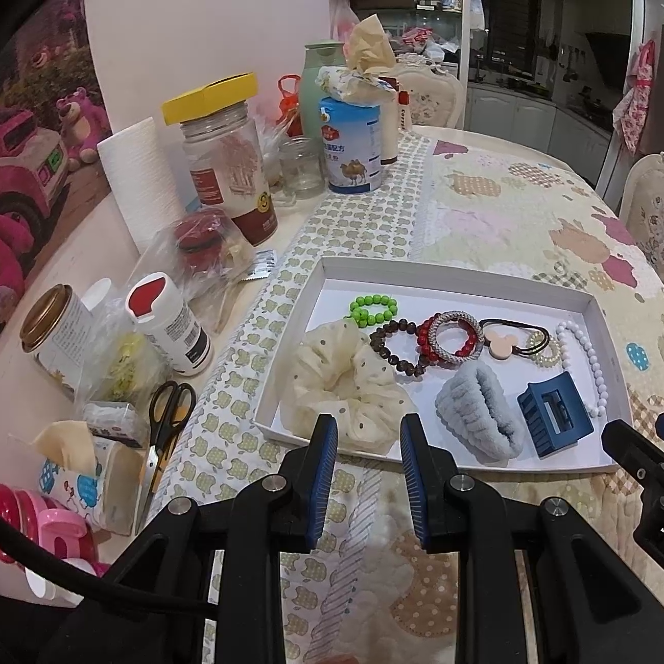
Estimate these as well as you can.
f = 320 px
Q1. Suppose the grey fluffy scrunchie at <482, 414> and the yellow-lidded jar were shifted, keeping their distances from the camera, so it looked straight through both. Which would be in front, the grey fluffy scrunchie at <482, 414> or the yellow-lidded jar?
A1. The grey fluffy scrunchie.

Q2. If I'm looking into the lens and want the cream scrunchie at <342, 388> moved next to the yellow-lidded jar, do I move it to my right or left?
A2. Right.

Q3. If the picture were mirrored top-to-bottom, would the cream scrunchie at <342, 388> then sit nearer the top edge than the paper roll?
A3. Yes.

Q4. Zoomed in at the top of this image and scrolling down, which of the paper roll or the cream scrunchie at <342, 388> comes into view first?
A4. The paper roll.

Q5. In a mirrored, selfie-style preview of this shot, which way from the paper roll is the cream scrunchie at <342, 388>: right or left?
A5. Left.

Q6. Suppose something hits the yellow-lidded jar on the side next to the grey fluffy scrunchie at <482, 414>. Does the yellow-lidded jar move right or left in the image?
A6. Left.

